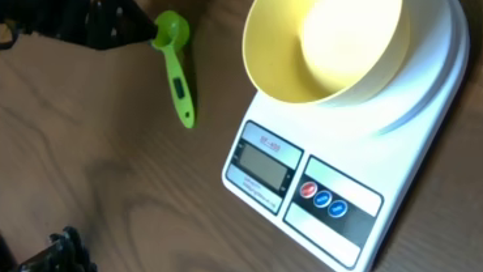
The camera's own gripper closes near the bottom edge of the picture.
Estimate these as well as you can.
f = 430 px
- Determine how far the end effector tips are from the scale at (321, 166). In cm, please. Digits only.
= 21.6
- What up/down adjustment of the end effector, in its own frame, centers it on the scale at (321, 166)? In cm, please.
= down: 9.5
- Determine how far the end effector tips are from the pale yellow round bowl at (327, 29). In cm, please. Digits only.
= 24.3
